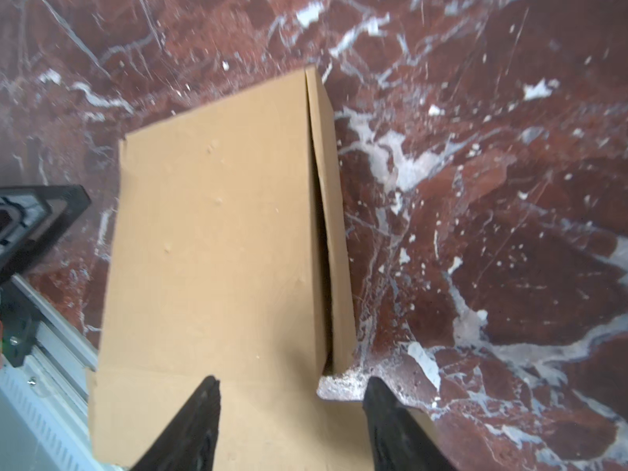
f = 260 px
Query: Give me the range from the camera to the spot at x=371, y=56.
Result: Close to 188 millimeters.
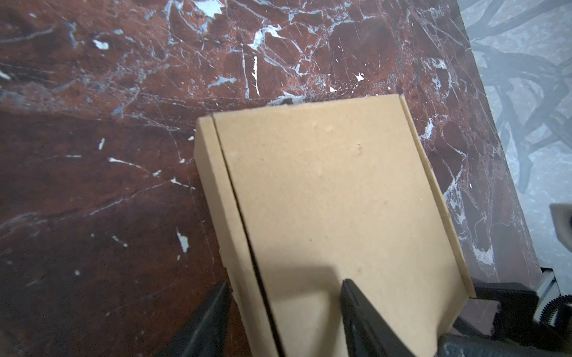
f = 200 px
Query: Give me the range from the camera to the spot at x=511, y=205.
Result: Close to 371 millimeters.
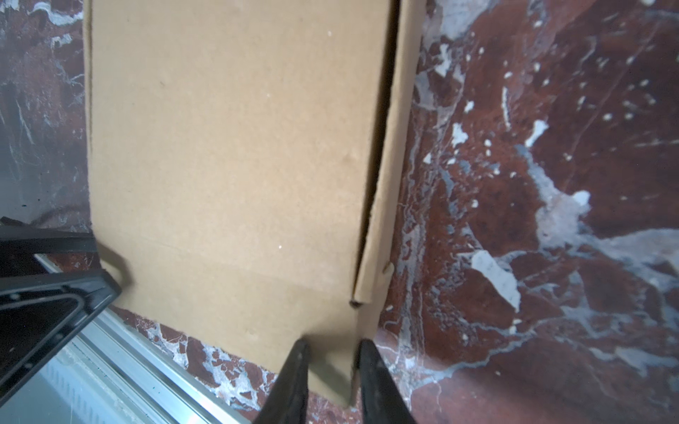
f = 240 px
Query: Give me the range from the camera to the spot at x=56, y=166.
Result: Close to 240 millimeters.
